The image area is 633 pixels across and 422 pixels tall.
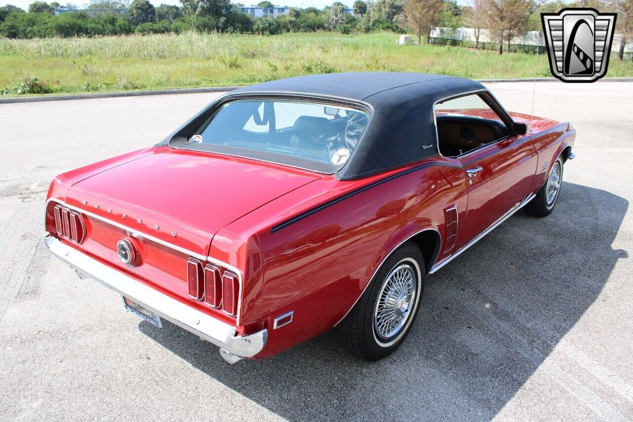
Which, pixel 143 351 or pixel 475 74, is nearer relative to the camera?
pixel 143 351

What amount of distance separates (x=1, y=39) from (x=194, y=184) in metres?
26.7

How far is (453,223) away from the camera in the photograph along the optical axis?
3.29m

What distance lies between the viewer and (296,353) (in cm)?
303

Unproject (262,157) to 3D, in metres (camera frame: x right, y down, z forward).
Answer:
(-0.34, -0.34, 3.03)

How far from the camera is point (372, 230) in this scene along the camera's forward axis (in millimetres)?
2574

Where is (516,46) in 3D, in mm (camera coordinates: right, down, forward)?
(15739, -12950, 38031)

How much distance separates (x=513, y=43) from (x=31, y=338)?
4196cm

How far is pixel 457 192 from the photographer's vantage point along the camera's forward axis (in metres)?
3.28

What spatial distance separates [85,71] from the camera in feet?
59.0

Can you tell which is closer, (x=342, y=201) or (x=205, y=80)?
(x=342, y=201)

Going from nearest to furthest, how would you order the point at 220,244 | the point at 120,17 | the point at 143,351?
the point at 220,244
the point at 143,351
the point at 120,17

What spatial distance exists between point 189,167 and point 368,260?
4.18 feet

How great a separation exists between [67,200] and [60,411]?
119 centimetres

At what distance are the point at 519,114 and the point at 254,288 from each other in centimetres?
457

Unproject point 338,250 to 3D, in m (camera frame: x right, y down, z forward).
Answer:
(0.11, 0.19, 2.40)

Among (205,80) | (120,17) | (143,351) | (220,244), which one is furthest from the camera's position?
(120,17)

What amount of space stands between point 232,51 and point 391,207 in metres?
22.1

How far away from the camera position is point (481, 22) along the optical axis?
37250 mm

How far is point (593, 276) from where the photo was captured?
157 inches

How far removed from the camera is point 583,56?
15.7 metres

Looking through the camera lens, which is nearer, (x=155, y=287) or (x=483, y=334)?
(x=155, y=287)

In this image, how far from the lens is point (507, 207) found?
4.18 meters
